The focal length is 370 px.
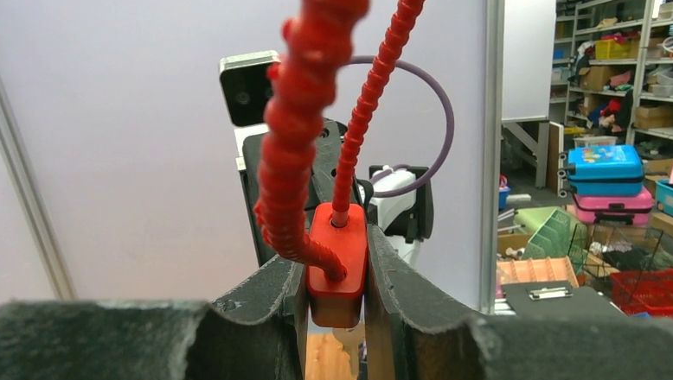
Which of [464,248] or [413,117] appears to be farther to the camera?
[464,248]

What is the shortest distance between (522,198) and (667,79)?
2.274m

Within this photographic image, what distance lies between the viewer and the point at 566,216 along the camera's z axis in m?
2.085

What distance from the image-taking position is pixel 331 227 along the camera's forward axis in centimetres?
12.1

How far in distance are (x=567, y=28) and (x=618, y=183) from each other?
3.782 metres

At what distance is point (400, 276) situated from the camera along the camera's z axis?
94 mm

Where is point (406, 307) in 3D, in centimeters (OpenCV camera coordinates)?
(1.4, 2.3, 7.4)

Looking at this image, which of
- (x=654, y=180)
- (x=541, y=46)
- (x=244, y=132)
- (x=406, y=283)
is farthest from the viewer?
(x=541, y=46)

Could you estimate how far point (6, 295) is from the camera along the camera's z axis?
832mm

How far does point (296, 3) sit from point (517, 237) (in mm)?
2112

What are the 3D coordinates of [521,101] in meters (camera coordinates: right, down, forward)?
(1.825, -0.875, 3.638)

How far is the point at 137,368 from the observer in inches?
1.24

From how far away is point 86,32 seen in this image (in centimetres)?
74.2

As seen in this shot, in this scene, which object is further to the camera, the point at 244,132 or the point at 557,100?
the point at 557,100

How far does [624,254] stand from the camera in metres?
2.112

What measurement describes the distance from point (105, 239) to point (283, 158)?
0.998m

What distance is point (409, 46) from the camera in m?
0.715

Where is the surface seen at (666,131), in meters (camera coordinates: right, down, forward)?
(3.508, -0.620, 3.860)

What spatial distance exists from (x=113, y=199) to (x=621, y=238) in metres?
2.763

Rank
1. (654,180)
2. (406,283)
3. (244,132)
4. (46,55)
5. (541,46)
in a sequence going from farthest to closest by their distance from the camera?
1. (541,46)
2. (654,180)
3. (46,55)
4. (244,132)
5. (406,283)

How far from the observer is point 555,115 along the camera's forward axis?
5046 millimetres

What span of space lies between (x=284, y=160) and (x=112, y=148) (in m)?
0.903

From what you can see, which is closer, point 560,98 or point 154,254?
point 154,254
